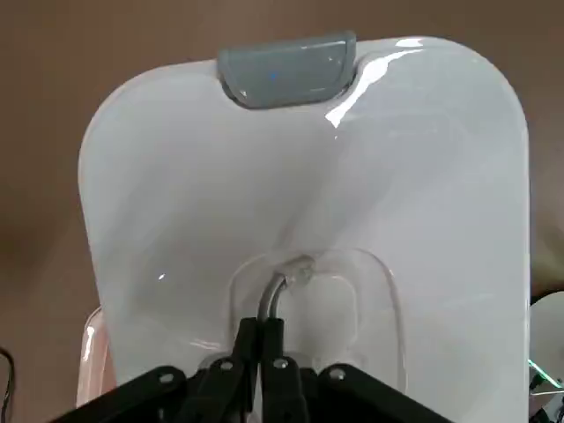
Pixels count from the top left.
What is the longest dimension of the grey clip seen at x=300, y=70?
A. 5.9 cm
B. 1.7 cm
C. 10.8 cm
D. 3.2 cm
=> A.
